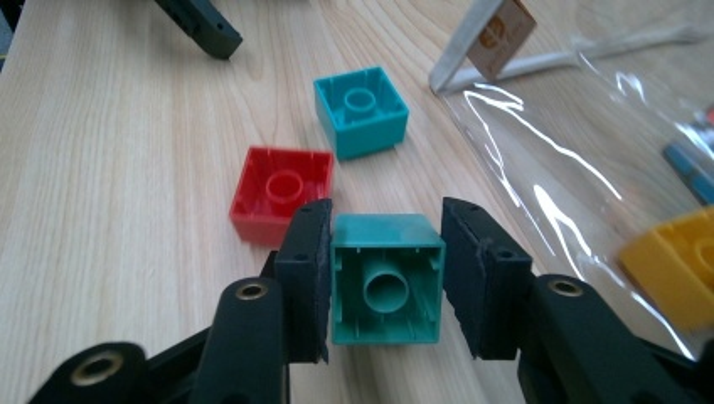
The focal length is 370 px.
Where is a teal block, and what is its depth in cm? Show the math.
Position in the image: (361, 111)
Endpoints: (352, 71), (372, 152)
Size in the image = sqrt((372 - 352)^2 + (152 - 71)^2) = 83 px
Real size: about 3.6 cm
Depth = focal length * real size / size in the image = 370 * 3.6 / 83 = 16.0 cm
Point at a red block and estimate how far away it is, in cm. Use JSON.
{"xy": [282, 194], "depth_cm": 13.4}
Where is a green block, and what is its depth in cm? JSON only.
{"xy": [386, 292], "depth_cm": 8.8}
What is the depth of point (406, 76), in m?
0.195
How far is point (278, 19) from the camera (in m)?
0.225
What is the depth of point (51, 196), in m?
0.149
